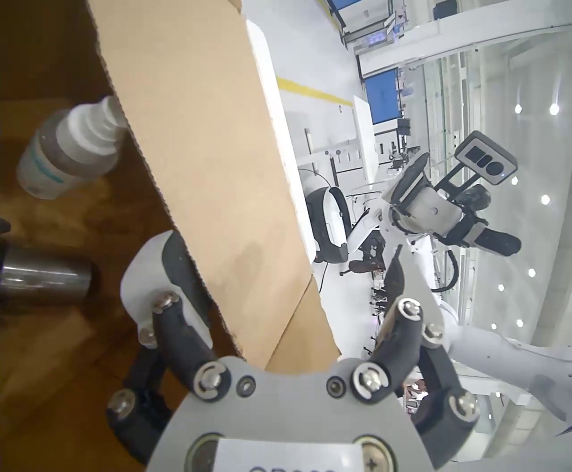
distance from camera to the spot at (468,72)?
about 524 cm
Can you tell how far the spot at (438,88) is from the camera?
about 570 cm
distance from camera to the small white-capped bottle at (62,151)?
about 10 cm
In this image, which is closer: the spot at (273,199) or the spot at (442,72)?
the spot at (273,199)
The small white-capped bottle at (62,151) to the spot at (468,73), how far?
about 832 cm
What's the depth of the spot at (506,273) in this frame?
about 491 cm
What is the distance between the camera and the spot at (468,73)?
about 525 cm
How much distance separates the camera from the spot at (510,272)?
about 483 cm
